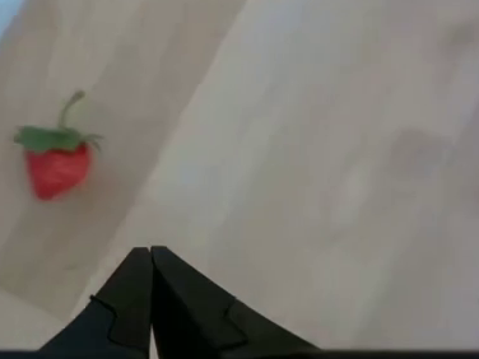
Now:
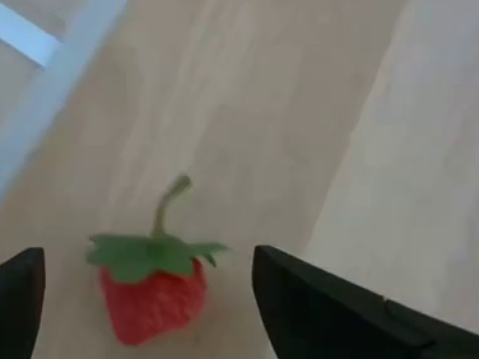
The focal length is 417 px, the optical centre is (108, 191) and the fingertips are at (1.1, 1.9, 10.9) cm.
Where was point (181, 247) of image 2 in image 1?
[77, 136]
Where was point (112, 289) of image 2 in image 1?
[28, 160]
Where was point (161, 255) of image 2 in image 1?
[63, 139]
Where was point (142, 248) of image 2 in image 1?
[52, 135]
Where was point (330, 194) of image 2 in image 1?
[183, 111]
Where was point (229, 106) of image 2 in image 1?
[121, 43]
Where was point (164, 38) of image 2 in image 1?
out of view
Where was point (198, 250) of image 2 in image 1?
[87, 138]
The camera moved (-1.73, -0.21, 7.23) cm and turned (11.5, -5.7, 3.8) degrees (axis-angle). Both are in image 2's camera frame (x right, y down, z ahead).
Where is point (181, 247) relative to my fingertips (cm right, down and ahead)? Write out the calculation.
Match in image 1: (77, 136)
Lens distortion: small
Without the rotation = (77, 136) rotated by (-11.5, 5.7, -3.8) degrees = (118, 221)
Disparity in x = 118 - 181 = -63 px
Pixels from centre = 118 - 108 = 10 px
Depth = (focal length * move right - pixels from centre * move ahead) / disparity = (417 * (-1.73) - 10 * 7.23) / (-63) = (-721.41 - 72.3) / (-63) = -793.71 / (-63) = 12.6 cm
Right of the camera = (x - centre x) * depth / focal length = (181 - 108) * 12.6 / 417 = 2.2 cm
Down from the camera = (y - centre y) * depth / focal length = (247 - 191) * 12.6 / 417 = 1.7 cm
Offset = (right, down, depth) - fingertips = (2.2, 1.7, 12.6) - (1.1, 1.9, 10.9) = (1.1, -0.2, 1.7) cm
Between the fingers? no
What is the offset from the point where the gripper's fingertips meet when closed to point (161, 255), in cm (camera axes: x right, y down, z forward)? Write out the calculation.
Match in image 1: (63, 139)
Lens distortion: small
Without the rotation = (63, 139) rotated by (-11.5, 5.7, -3.8) degrees = (104, 225)
Disparity in x = 104 - 161 = -57 px
Pixels from centre = 104 - 108 = -4 px
Depth = (focal length * move right - pixels from centre * move ahead) / disparity = (417 * (-1.73) - (-4) * 7.23) / (-57) = (-721.41 - (-28.92)) / (-57) = -692.49 / (-57) = 12.1 cm
Right of the camera = (x - centre x) * depth / focal length = (161 - 108) * 12.1 / 417 = 1.5 cm
Down from the camera = (y - centre y) * depth / focal length = (255 - 191) * 12.1 / 417 = 1.9 cm
Offset = (right, down, depth) - fingertips = (1.5, 1.9, 12.1) - (1.1, 1.9, 10.9) = (0.4, 0.0, 1.2) cm
Between the fingers? maybe
